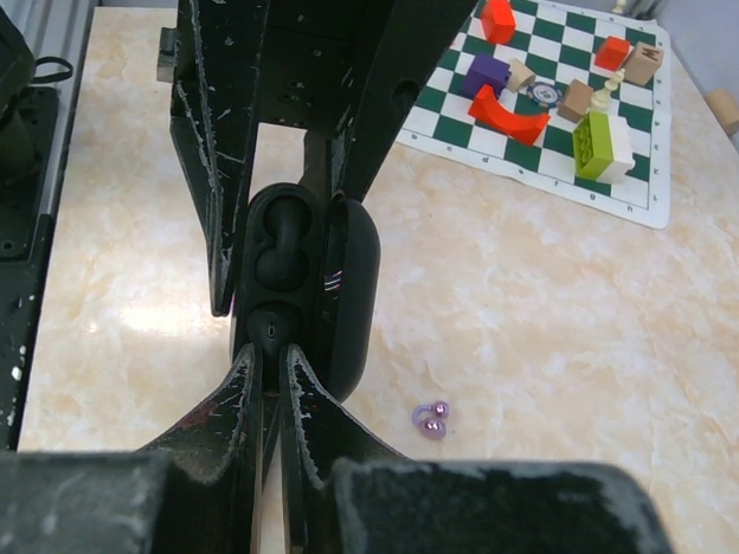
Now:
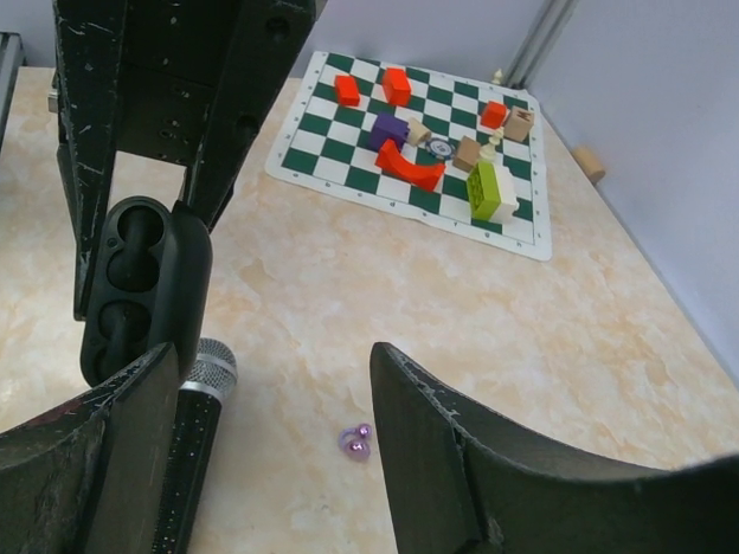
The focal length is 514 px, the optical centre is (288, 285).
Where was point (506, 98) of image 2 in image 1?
[629, 32]
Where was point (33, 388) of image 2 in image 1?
[111, 345]
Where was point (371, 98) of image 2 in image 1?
[467, 35]
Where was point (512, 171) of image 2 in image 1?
[629, 121]
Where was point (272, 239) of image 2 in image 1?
hidden
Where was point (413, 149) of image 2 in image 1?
[513, 96]
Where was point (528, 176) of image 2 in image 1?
[648, 128]
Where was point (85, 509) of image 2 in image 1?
on the gripper
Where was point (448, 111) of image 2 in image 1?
[557, 50]
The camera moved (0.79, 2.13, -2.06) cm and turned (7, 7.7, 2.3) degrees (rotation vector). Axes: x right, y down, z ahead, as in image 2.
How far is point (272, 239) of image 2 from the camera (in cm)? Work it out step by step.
Match in image 1: hidden, so can't triangulate
Estimated depth ≈ 51.5 cm
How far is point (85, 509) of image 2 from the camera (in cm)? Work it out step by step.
Match in image 1: it moves with the camera, so can't triangulate
Estimated depth ≈ 7.8 cm
